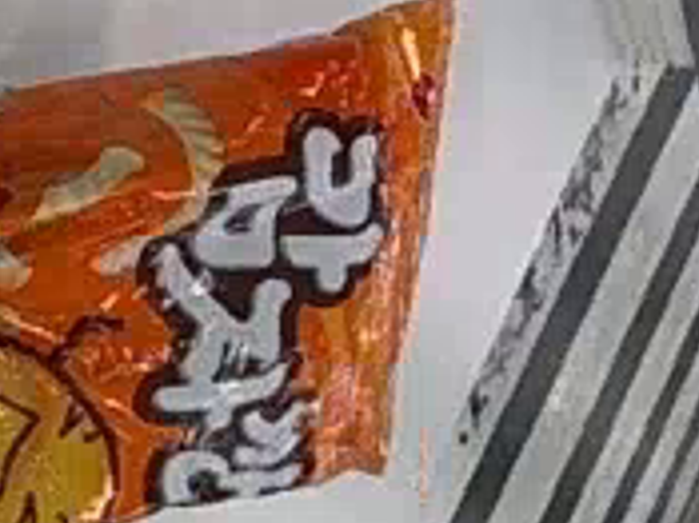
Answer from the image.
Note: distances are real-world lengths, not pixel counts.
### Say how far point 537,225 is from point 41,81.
40.3 cm

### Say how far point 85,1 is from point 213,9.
5.5 cm

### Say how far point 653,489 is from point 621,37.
484.6 cm

